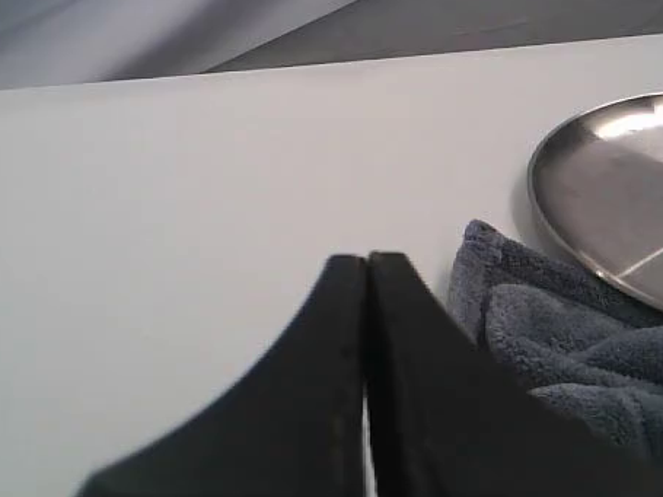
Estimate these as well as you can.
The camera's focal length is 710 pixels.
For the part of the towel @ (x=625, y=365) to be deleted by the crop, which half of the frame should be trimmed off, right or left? right
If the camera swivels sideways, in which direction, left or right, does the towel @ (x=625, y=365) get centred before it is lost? right
